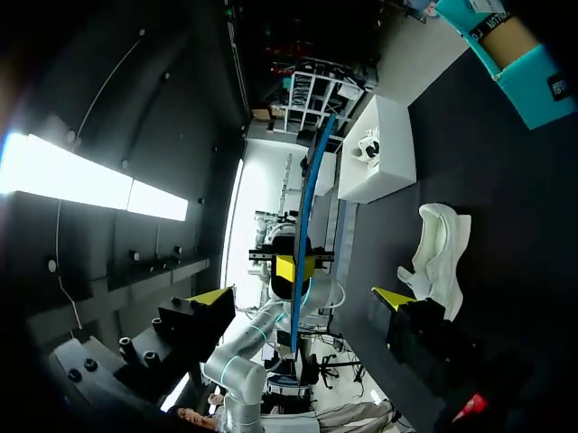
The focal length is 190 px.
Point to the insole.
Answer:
[305, 216]

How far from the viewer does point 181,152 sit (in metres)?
3.058

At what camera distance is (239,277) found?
4.529 metres

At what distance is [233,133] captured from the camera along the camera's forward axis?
4698 millimetres

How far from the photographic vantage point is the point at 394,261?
56.4cm

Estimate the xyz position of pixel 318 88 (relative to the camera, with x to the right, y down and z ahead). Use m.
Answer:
(0.342, -2.909, 3.390)

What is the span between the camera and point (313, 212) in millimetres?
2340

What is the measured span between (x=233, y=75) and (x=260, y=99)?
103.7cm

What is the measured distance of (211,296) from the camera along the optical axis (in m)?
0.082

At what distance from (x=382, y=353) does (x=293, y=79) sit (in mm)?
3698

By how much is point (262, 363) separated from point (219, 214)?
4.250 metres

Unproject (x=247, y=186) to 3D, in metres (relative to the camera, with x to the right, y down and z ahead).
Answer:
(-1.421, -0.930, 4.728)

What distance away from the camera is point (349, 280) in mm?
910

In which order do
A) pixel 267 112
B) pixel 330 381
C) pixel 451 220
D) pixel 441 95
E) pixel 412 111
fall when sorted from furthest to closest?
1. pixel 267 112
2. pixel 330 381
3. pixel 412 111
4. pixel 441 95
5. pixel 451 220

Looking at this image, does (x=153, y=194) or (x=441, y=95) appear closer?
(x=441, y=95)

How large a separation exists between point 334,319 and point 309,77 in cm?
354.6

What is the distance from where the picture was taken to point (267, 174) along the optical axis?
4735 millimetres
